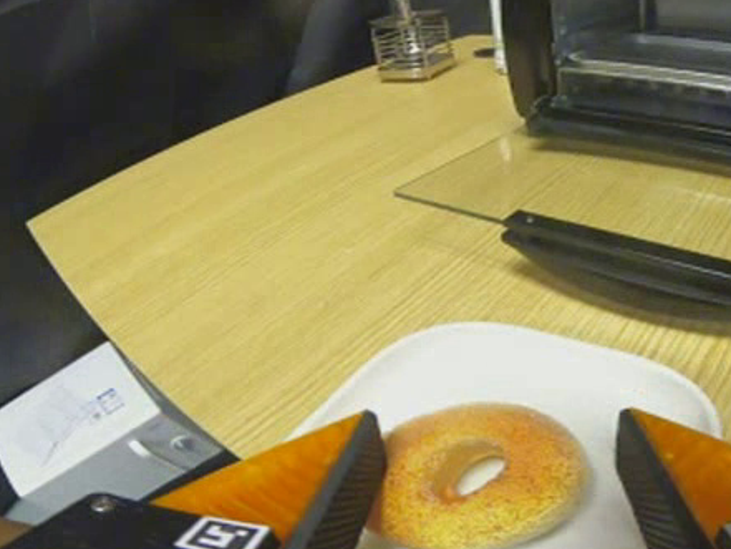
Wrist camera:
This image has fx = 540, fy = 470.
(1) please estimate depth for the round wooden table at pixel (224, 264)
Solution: 37.9 cm
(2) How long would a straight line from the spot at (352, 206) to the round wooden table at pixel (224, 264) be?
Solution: 10.5 cm
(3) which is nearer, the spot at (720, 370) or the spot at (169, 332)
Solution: the spot at (720, 370)
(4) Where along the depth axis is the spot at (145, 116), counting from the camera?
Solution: 88.9 cm
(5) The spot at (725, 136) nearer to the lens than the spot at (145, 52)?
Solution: yes
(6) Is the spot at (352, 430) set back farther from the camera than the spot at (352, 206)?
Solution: no
